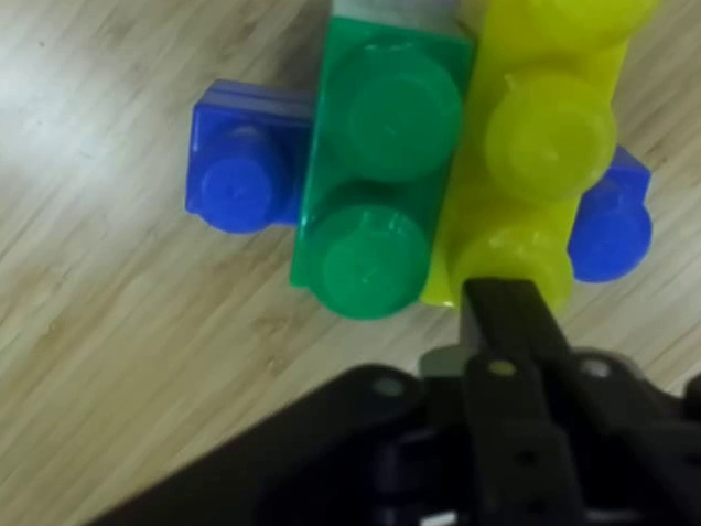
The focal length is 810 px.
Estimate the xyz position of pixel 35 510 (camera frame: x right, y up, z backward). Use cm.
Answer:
(-13.6, -10.7, -35.6)

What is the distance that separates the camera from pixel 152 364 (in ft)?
1.075

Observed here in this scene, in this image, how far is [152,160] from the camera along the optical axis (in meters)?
0.294

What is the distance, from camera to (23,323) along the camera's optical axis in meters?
0.321

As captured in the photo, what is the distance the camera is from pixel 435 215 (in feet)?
0.593

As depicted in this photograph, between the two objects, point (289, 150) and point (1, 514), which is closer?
point (289, 150)

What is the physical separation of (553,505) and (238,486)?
0.037 metres

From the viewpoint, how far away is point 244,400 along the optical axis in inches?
13.18

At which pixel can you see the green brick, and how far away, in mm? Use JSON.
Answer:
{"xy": [389, 111], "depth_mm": 162}

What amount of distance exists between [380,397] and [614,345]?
0.233 m

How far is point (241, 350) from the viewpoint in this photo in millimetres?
325

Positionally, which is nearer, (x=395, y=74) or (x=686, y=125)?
(x=395, y=74)

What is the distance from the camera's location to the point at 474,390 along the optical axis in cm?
12.0

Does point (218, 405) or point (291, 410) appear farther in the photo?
point (218, 405)

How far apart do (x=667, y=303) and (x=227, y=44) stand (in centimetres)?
19.5

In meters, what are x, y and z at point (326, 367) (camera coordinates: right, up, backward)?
(-0.009, -0.042, -0.328)

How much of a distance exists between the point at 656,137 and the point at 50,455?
0.900ft

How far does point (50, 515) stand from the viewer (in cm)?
35.7
